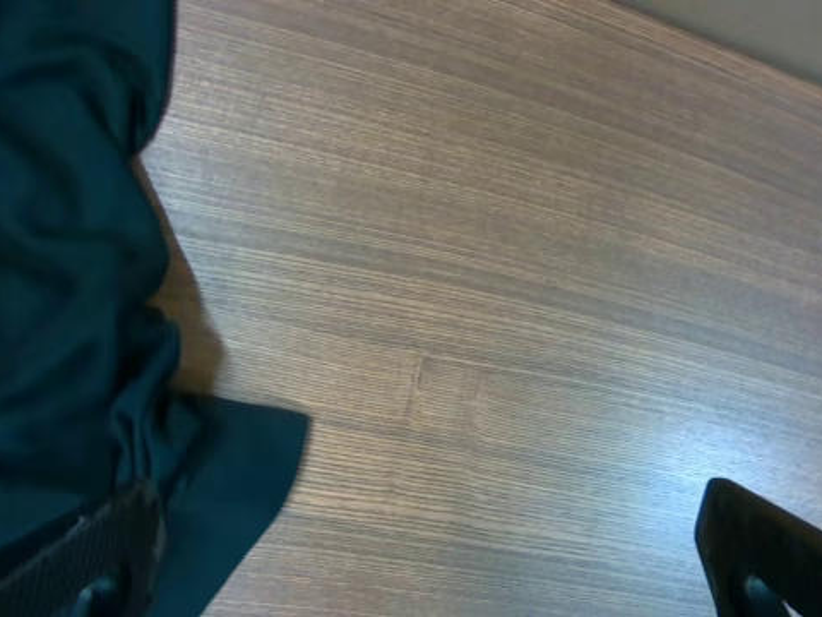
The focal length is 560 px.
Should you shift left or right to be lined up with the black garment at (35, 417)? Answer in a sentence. The side of the gripper that the black garment at (35, 417) is on is the left.
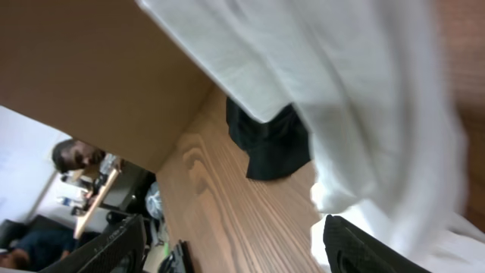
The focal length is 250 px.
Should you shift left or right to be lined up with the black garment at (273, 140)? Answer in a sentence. The side of the gripper that the black garment at (273, 140) is on is the right.
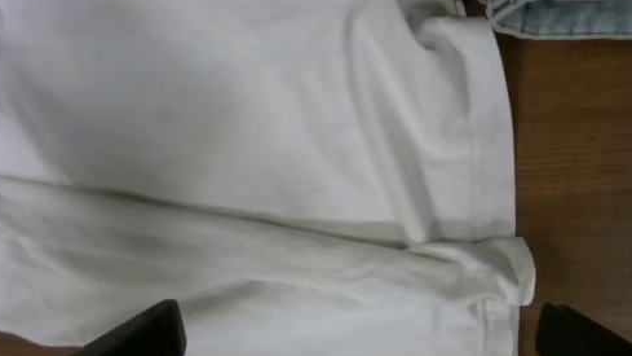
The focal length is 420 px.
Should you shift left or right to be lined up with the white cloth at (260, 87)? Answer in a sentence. The side of the gripper that the white cloth at (260, 87) is on is the left.
